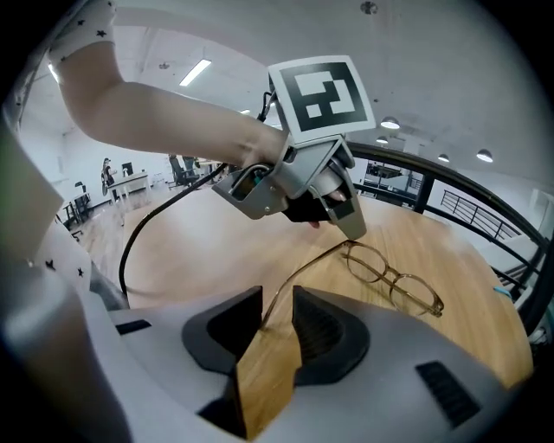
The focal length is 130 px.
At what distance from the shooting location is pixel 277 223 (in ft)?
0.98

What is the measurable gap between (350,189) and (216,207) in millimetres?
361

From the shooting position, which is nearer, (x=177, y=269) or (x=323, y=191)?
(x=323, y=191)

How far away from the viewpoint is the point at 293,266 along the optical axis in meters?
0.18

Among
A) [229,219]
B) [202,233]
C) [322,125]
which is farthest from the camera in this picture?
[229,219]

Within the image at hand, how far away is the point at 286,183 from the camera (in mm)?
112

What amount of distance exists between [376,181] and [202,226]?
6.62m

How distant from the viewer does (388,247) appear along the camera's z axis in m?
0.22

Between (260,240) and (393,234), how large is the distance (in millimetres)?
327

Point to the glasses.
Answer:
(395, 279)

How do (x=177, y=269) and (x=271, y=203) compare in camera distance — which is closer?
(x=271, y=203)

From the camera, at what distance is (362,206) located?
1.427ft

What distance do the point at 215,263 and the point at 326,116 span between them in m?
0.22

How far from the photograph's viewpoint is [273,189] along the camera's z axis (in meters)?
0.13

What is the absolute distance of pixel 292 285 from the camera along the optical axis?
0.16m

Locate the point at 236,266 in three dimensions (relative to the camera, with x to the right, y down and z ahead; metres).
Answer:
(-0.060, 0.064, 0.180)

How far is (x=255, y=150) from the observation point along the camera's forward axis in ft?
0.41

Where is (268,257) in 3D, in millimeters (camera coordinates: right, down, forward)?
(-15, 55, 200)
